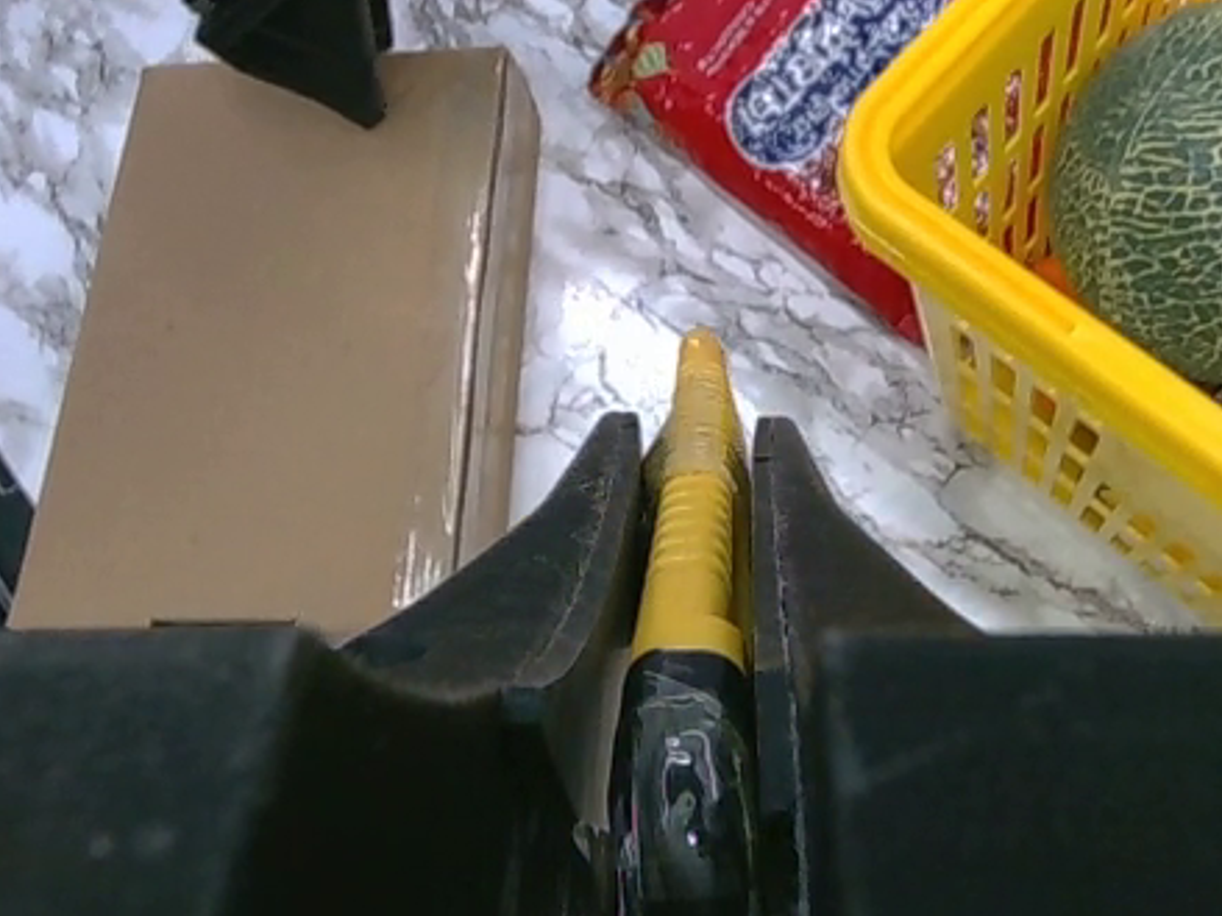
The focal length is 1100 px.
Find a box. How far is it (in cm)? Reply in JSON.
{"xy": [282, 446], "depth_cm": 44.4}
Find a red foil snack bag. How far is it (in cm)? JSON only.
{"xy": [747, 62], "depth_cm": 51.3}
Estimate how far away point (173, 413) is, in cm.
45.6
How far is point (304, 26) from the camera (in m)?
0.440
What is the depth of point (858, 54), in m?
0.497
